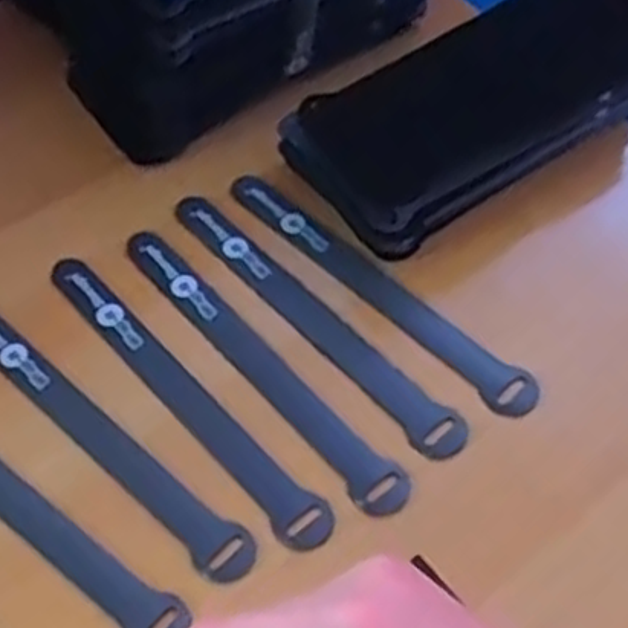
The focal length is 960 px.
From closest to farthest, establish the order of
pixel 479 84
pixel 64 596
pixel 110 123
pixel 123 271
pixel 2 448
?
pixel 64 596 → pixel 2 448 → pixel 123 271 → pixel 110 123 → pixel 479 84

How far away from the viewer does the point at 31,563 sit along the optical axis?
1.363 feet

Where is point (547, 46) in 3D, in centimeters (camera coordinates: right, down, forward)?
(21.7, -24.8, 90.0)

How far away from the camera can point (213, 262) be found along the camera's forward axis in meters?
0.513

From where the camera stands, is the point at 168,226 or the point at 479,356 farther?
the point at 168,226

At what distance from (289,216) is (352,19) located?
0.142m

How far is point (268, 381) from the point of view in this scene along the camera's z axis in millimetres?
470

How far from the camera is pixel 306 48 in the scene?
0.577 metres

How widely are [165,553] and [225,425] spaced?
6.8cm

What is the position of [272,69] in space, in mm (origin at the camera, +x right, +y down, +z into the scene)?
(-24, -143, 571)

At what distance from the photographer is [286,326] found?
489 mm

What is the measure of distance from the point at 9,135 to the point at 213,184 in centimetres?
13.7

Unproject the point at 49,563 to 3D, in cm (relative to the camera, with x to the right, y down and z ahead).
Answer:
(-11.5, 10.8, 41.5)

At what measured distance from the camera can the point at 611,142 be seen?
0.614m

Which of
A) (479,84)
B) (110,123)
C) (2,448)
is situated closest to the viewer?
(2,448)

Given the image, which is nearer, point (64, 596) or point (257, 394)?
point (64, 596)

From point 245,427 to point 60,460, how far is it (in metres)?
0.087

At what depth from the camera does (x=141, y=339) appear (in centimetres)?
48.6

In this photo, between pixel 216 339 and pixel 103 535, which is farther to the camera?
pixel 216 339

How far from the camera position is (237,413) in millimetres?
458

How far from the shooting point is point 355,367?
0.472m

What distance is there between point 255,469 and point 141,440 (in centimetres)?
5.7
